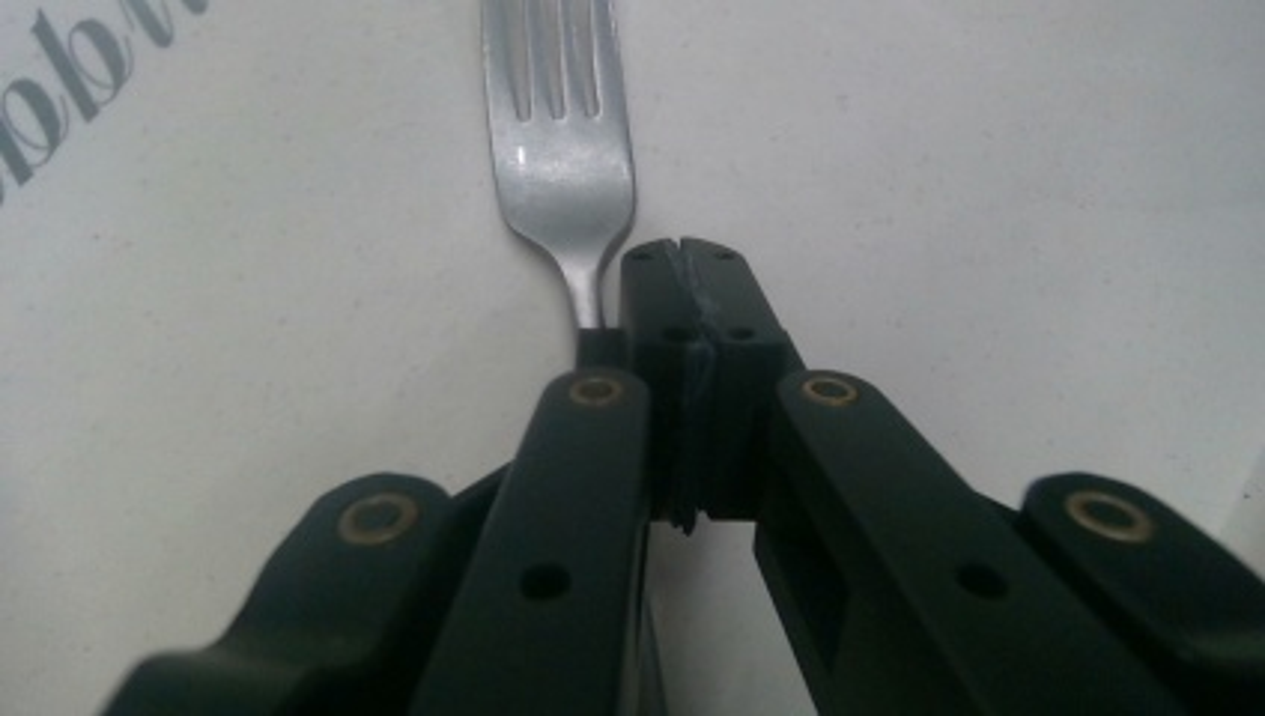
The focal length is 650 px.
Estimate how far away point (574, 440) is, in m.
0.07
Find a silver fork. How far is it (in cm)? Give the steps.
Location: (550, 46)
Edges: (497, 168), (630, 154)
Span in pixels = √((630 - 497)² + (168 - 154)²) = 134 px
Real span ≈ 2.3 cm
Distance from the camera = focal length × real span / span in pixels = 650 × 2.3 / 134 = 11.2 cm
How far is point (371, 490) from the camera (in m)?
0.07
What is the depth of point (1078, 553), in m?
0.06
